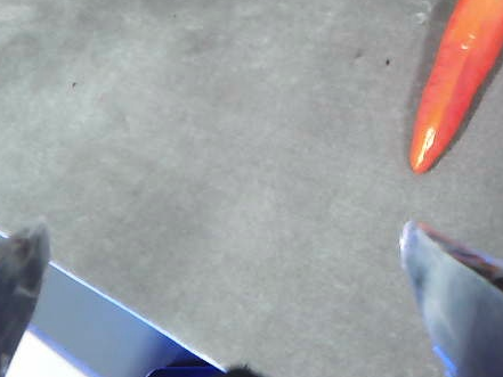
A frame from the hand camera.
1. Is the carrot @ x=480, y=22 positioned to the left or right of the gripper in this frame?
Right
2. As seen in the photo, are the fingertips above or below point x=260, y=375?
Above
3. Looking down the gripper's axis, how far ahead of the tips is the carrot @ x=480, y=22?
23.7 centimetres
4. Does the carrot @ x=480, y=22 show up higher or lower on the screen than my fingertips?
Higher
